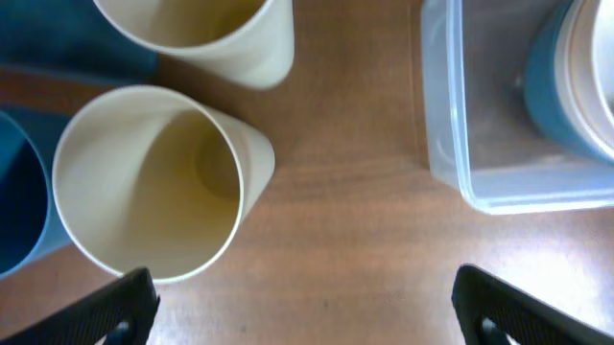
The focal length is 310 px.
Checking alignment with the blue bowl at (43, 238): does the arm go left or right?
Left
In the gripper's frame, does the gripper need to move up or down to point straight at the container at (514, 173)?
Down
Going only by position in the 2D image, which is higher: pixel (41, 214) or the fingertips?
Pixel (41, 214)
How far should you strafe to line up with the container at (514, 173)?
Right: 19.8 centimeters
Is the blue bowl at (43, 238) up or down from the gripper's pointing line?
Down
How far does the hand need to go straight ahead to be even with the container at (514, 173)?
19.4 centimeters
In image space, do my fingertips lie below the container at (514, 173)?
Yes
